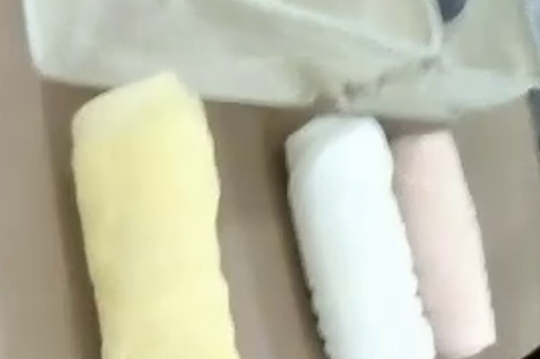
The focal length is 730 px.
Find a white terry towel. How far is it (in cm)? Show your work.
Pixel: (354, 247)
Endpoints: (304, 262), (406, 239)
Size in pixels = sqrt((406 - 304)^2 + (262 - 239)^2) = 105 px
Actual size ≈ 7.9 cm
Depth = focal length * actual size / size in pixels = 730 * 7.9 / 105 = 54.9 cm
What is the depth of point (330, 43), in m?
0.452
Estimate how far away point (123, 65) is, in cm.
43.0
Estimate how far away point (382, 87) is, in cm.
63.1
